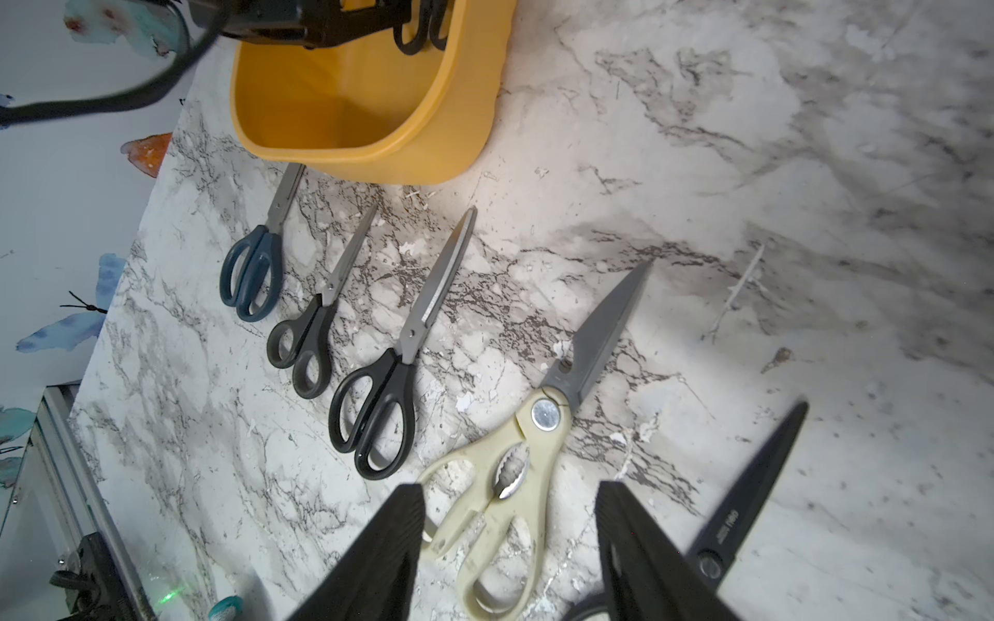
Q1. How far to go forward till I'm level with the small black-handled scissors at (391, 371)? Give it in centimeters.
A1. Roughly 11.4 centimeters.

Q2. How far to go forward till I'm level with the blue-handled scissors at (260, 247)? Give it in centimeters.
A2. Roughly 19.8 centimeters.

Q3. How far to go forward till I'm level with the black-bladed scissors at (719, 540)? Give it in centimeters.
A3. Roughly 2.7 centimeters.

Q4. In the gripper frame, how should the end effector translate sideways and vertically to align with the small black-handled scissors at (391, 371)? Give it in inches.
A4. Move 2.6 inches to the left and 1.6 inches down.

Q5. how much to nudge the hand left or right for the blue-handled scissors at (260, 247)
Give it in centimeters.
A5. Estimate: 18.6 centimeters to the left.

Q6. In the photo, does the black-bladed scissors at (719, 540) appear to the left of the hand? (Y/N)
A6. N

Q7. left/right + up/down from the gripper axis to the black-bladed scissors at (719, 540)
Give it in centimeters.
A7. The sideways and vertical offset from the gripper's axis to the black-bladed scissors at (719, 540) is 9.2 centimeters to the right and 5.7 centimeters down.

